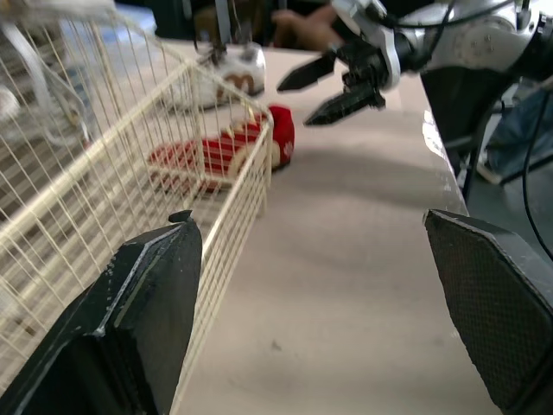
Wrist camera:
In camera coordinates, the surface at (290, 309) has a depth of 26.3 centimetres.
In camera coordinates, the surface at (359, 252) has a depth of 30.8 centimetres.
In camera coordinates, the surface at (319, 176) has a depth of 38.5 centimetres.
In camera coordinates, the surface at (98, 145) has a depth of 17.4 centimetres.
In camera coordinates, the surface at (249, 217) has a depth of 29.4 centimetres.
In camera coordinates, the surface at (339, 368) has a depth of 23.1 centimetres.
